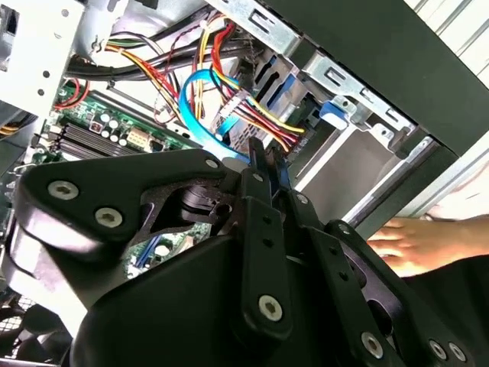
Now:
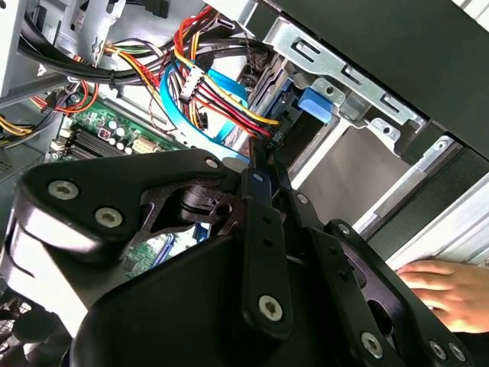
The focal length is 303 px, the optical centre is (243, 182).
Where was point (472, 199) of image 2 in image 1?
hidden
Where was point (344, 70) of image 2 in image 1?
[362, 92]
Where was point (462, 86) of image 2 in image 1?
[444, 102]
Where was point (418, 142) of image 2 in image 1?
[408, 142]
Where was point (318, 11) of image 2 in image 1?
[349, 50]
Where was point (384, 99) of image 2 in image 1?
[388, 112]
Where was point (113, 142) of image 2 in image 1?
[106, 135]
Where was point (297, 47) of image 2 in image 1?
[328, 74]
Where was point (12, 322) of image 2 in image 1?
[16, 318]
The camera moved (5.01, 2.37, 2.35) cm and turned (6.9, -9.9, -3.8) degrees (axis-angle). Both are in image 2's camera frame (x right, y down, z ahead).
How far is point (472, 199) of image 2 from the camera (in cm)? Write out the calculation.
Match in image 1: hidden, so can't triangulate
Estimated depth ≈ 34.7 cm
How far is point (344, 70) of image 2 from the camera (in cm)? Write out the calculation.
Match in image 1: (362, 92)
Lens distortion: small
With the camera's turn undone = (362, 92) rotated by (-6.9, 9.9, 3.8) degrees = (428, 135)
Shift in x = 428 − 344 = 84 px
Pixels from centre = 428 − 243 = 185 px
Depth = (focal length × move right − pixels from centre × move ahead) ÷ shift = (303 × 5.01 − 185 × 2.35) ÷ 84 = (1518.03 − 434.75) ÷ 84 = 1083.28 ÷ 84 = 12.9 cm
